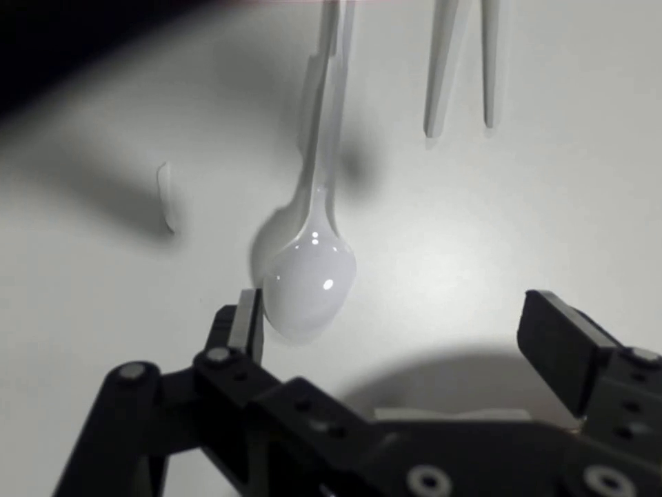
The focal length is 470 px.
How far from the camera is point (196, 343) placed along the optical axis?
19.5cm

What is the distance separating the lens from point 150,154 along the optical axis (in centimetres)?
16.1

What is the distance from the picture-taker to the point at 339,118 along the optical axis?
0.177 metres

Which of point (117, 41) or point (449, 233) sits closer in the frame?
point (117, 41)

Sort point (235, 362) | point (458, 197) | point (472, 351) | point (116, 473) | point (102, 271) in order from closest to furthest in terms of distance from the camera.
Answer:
point (116, 473) → point (235, 362) → point (102, 271) → point (458, 197) → point (472, 351)

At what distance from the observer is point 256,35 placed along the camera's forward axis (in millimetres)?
157

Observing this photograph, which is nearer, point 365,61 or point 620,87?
point 365,61

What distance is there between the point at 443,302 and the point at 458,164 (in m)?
0.065

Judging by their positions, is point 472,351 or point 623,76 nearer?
point 623,76

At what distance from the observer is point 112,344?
0.603 feet

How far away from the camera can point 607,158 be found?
0.221 m

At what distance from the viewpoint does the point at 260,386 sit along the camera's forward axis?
101 mm

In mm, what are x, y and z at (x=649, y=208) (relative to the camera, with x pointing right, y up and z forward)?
(153, 20, 240)

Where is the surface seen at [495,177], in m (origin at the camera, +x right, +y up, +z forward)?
(0.070, 0.030, 0.207)

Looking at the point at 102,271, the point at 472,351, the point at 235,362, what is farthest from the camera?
the point at 472,351

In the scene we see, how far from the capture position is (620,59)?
20.3 cm

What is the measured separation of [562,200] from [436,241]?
63 mm

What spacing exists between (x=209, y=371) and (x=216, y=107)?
0.096 m

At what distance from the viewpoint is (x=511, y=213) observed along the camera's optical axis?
0.217 meters

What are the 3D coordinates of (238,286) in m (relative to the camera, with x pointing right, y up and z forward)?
(-0.038, -0.015, 0.191)

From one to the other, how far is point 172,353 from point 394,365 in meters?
0.105

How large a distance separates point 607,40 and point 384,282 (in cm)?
13.2

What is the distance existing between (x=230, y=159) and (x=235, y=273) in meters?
0.047
